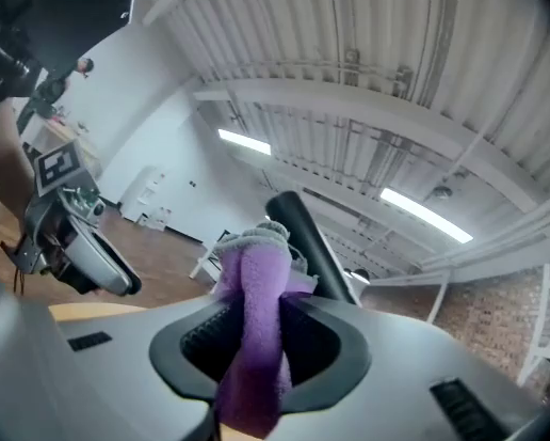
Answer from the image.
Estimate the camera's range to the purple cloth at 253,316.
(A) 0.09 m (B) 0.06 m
A
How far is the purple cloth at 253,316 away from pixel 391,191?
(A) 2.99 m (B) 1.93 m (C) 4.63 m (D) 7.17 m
B
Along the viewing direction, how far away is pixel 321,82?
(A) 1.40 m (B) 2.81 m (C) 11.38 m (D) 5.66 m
A
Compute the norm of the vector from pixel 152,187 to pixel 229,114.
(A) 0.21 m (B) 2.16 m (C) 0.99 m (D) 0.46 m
B
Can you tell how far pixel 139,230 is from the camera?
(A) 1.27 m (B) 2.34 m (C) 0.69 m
B
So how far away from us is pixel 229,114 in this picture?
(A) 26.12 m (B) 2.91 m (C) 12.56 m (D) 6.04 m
B
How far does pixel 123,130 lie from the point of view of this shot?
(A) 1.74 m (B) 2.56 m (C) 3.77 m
A
